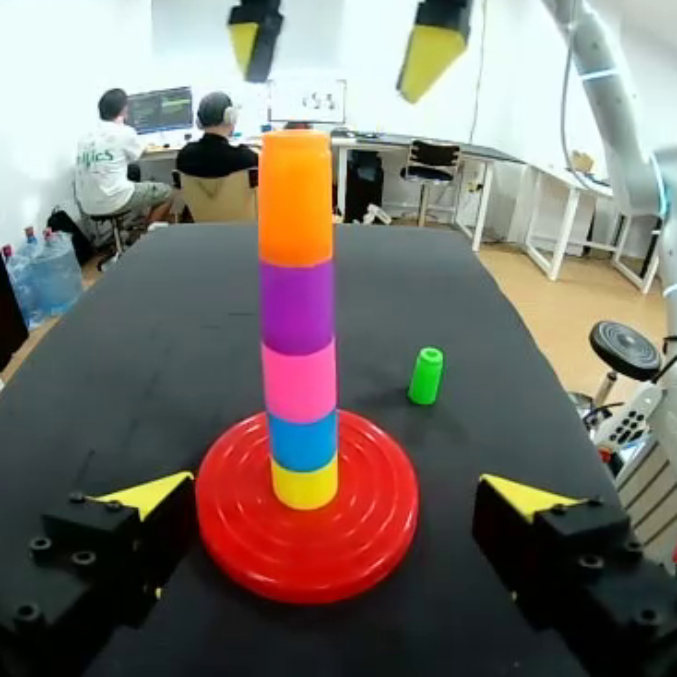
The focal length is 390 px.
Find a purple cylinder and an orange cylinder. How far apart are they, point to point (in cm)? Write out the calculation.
Purple cylinder: at (294, 294), depth ≈ 17.1 cm
Orange cylinder: at (294, 196), depth ≈ 15.4 cm
Offset across the image ≈ 3.9 cm
Depth offset = 17.1 - 15.4 = 1.7 cm
Straight-line distance = sqrt(offset across the image^2 + depth offset^2) = sqrt(3.9^2 + 1.7^2) = 4.3 cm
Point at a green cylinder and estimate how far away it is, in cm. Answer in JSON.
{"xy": [430, 362], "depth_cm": 35.0}
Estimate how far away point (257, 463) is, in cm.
28.2
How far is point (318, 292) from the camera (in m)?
0.174
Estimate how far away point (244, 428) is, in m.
0.310
